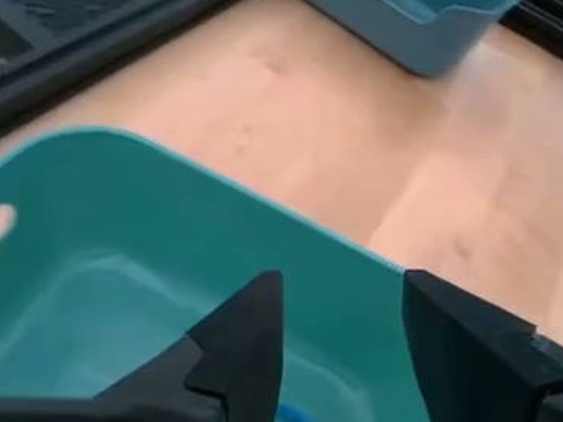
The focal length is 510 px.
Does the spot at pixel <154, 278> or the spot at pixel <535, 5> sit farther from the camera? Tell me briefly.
The farther one is the spot at pixel <535, 5>.
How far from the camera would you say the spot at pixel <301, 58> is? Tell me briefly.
That's 32.1cm.
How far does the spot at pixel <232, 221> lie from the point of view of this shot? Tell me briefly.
Depth: 17.1cm.
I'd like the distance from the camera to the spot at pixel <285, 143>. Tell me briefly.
27.1cm, roughly.
